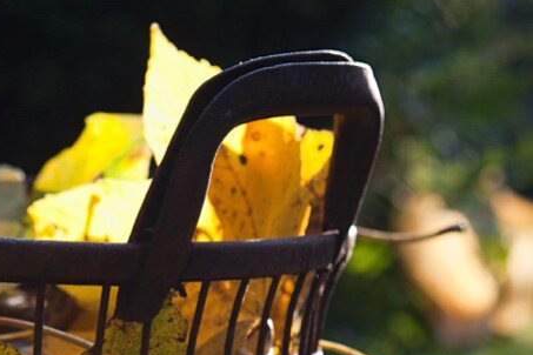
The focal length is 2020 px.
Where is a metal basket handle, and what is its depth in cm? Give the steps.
Location: (227, 113)
Edges: (117, 307), (362, 64)
Size in pixels = sqrt((362 - 117)^2 + (307 - 64)^2) = 345 px
True size ≈ 12.3 cm
Depth = focal length * true size / size in pixels = 2020 * 12.3 / 345 = 72.0 cm
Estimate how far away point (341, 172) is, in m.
0.819
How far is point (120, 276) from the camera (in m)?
0.717
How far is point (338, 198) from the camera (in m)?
0.826
